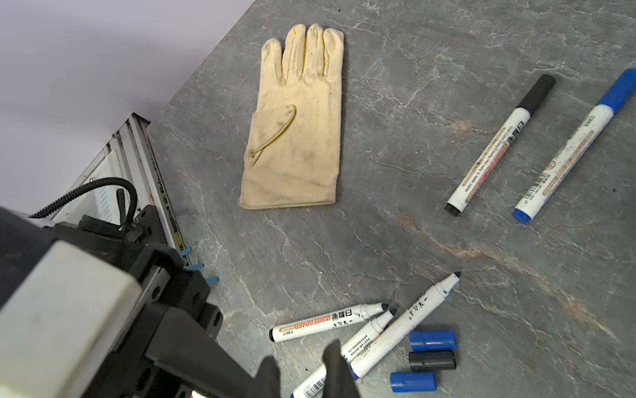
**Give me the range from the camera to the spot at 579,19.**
The depth is 312 mm.

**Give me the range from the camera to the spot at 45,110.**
The depth is 552 mm.

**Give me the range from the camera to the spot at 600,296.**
The depth is 254 mm.

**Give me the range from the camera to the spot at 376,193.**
The depth is 355 mm.

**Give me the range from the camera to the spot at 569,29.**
The depth is 313 mm.

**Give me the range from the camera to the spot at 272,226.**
The depth is 406 mm.

